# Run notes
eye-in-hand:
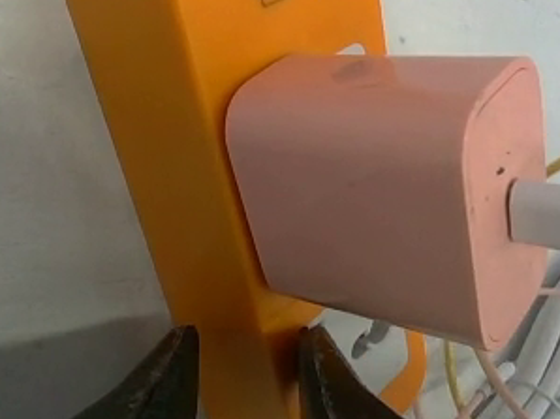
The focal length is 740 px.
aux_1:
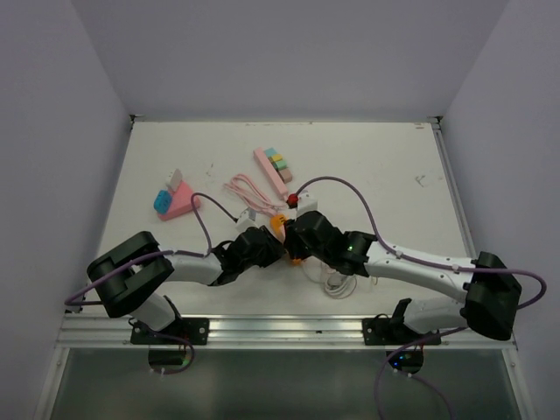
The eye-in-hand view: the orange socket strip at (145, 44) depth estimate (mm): 118
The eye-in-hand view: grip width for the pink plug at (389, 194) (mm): 43
